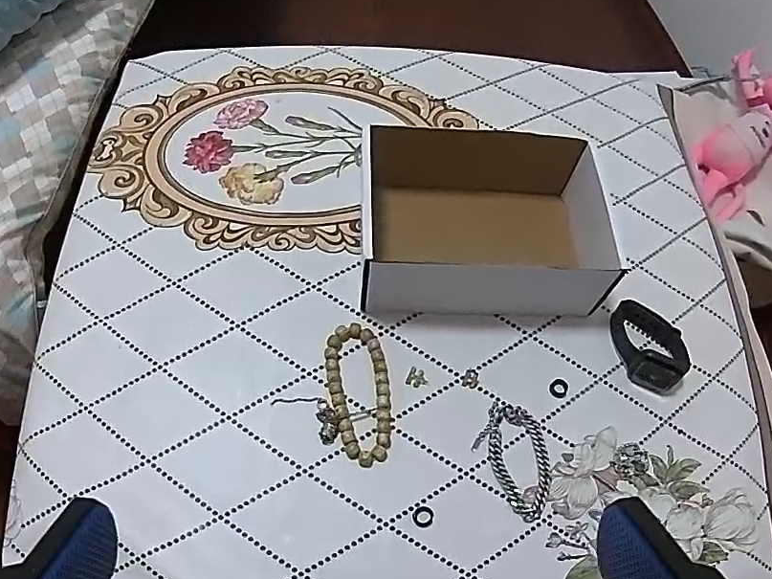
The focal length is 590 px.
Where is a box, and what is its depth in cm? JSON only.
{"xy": [478, 222], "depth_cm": 45.4}
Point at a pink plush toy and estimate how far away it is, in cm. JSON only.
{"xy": [733, 153], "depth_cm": 78.8}
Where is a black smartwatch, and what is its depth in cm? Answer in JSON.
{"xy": [653, 368], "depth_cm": 38.1}
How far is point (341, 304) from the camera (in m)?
0.422
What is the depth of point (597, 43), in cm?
123.2
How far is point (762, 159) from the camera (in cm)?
77.8
